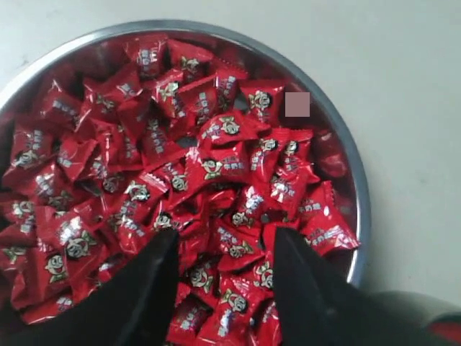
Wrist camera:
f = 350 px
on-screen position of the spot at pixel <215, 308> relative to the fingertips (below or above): Below.
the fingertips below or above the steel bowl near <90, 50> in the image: Below.
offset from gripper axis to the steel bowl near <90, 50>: Left by 3.4 inches, up by 2.2 inches.
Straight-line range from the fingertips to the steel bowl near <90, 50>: 6.8 inches.
